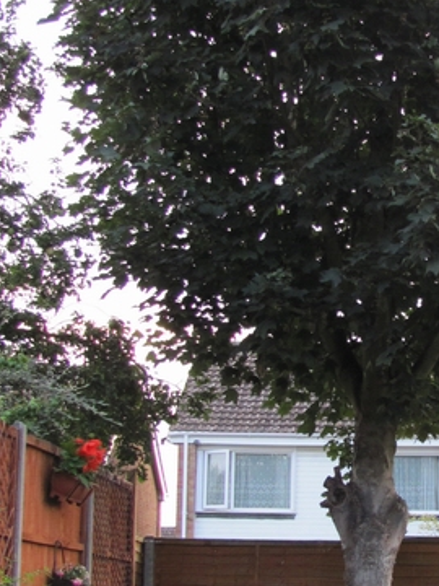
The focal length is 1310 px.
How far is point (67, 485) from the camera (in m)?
9.84
